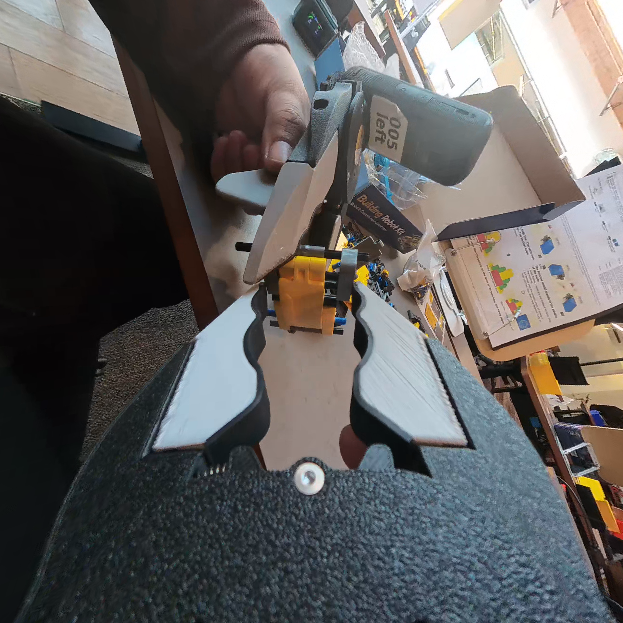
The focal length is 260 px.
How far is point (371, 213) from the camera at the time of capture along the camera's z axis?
40.2cm

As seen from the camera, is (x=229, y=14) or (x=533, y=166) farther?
(x=533, y=166)

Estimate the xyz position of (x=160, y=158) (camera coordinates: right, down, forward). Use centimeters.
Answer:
(-11.8, -11.9, 20.4)

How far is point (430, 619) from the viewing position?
0.120ft

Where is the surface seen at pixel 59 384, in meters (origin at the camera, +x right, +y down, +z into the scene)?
(-0.209, 0.060, 0.217)

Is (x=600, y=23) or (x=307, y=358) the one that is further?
(x=600, y=23)

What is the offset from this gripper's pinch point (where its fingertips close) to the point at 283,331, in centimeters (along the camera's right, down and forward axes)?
(-2.4, 3.2, 7.8)

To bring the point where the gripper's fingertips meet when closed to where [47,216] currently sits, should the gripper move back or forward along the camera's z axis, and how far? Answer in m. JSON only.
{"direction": "forward", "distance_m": 0.063}

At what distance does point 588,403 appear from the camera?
4.785 meters

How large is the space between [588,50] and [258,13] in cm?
758.7

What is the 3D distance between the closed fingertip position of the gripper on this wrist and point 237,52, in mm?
168

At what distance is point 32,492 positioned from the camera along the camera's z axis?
16.6 cm

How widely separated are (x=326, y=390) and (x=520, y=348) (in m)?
0.555

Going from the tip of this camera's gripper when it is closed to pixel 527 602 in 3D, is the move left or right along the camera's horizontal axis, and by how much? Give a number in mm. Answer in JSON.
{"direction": "right", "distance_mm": 32}

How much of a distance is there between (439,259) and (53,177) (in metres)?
0.543

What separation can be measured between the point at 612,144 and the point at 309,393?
7447mm

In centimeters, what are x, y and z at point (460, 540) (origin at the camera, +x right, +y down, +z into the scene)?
(2.5, 3.8, 4.4)

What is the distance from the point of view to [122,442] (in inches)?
2.42

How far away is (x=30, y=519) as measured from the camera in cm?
16.1

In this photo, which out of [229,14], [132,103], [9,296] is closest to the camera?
[229,14]

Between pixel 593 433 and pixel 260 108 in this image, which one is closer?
pixel 260 108

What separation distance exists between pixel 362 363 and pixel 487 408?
0.035m

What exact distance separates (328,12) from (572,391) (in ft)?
22.506

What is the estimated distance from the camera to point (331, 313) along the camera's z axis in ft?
0.468

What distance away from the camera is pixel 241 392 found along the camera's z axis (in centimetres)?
7.4

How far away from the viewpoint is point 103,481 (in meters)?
0.054

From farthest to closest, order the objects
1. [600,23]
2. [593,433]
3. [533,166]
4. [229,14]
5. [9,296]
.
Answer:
[600,23], [593,433], [533,166], [9,296], [229,14]
